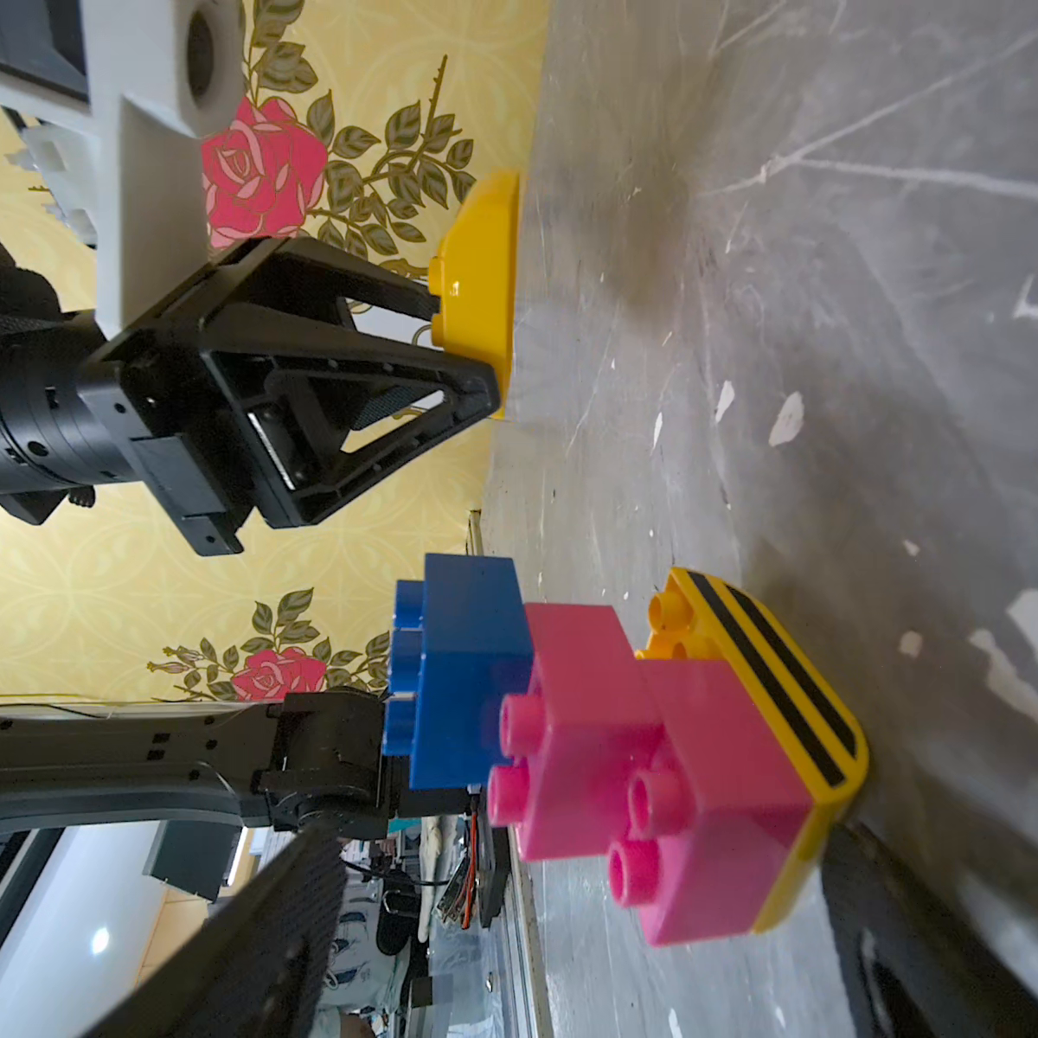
[INFO] the blue brick located at [476, 668] aperture needed: 2.4 centimeters
[INFO] estimated depth of the separate yellow lego brick located at [712, 621]: 11.4 centimeters
